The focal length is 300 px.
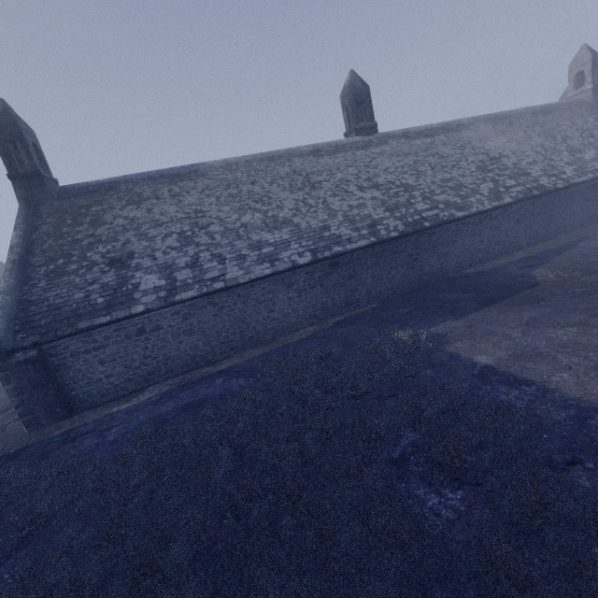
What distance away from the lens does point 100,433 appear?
29.6 ft

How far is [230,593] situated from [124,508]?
303cm

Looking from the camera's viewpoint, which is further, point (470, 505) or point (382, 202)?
point (382, 202)

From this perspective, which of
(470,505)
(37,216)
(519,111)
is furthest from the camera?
(519,111)

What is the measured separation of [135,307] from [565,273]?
56.3 ft

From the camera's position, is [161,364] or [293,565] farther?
[161,364]

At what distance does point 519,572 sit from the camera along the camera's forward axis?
3238mm

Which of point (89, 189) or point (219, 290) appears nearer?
point (219, 290)

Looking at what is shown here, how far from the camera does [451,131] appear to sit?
21.7 metres

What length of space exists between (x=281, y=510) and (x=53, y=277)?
40.6 ft

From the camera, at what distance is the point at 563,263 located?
13570 mm

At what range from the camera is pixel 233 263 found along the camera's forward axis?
1264cm

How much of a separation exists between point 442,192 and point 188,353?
15.7 metres

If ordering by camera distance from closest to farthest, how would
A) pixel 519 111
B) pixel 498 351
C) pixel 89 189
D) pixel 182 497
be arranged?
pixel 182 497 → pixel 498 351 → pixel 89 189 → pixel 519 111

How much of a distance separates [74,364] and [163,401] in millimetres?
3683

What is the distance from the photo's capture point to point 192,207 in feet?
47.8

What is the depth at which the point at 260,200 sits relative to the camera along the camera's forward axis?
15242 millimetres

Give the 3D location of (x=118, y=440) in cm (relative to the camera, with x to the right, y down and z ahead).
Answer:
(-507, 397, 839)

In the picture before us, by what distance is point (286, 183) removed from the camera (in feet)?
53.7

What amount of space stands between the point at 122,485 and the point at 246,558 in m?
3.34

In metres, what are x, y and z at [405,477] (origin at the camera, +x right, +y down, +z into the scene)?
(1.82, 3.05, 5.09)

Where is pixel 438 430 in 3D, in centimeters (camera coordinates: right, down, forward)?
(253, 238, 541)

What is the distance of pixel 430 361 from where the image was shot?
8414mm
